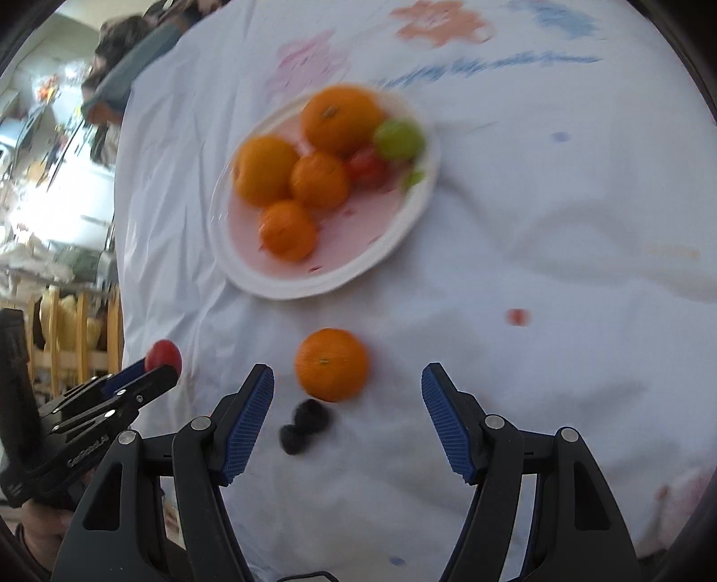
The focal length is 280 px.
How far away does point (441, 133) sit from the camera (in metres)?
0.165

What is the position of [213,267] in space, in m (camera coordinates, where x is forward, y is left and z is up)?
(0.229, 0.122, 0.027)

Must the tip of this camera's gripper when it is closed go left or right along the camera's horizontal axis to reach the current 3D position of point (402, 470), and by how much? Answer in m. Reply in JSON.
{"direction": "right", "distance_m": 0.031}

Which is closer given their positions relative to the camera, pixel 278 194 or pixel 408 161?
pixel 408 161

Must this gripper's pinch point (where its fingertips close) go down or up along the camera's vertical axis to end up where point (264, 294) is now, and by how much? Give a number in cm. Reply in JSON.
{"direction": "up", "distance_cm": 3.9}

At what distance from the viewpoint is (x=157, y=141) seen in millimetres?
325

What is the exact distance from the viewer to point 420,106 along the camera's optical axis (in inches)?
6.88

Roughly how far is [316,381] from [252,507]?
0.459 ft

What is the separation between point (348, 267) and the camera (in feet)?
0.544

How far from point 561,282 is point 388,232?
10.8 centimetres

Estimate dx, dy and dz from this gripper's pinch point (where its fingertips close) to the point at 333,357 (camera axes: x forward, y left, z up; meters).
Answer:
(0.023, 0.009, 0.003)

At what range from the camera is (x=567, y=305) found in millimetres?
118

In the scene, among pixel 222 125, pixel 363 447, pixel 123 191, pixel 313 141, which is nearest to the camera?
pixel 363 447

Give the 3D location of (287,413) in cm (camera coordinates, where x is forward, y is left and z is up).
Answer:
(18.0, 4.2, -8.2)

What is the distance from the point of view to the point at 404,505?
0.130m

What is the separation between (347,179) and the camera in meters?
0.180

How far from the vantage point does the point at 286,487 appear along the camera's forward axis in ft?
0.537

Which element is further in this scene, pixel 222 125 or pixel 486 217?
pixel 222 125

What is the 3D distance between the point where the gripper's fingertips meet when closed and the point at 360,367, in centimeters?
2.4

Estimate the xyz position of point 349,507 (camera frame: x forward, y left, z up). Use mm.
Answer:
(143, -1, -137)

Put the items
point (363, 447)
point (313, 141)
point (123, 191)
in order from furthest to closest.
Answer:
point (123, 191), point (313, 141), point (363, 447)

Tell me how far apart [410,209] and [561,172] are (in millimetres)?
109

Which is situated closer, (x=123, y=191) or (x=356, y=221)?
(x=356, y=221)

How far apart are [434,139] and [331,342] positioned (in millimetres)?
157

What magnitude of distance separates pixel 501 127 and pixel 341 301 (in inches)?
6.73

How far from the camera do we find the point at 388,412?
153 millimetres

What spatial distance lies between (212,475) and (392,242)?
5.51 inches
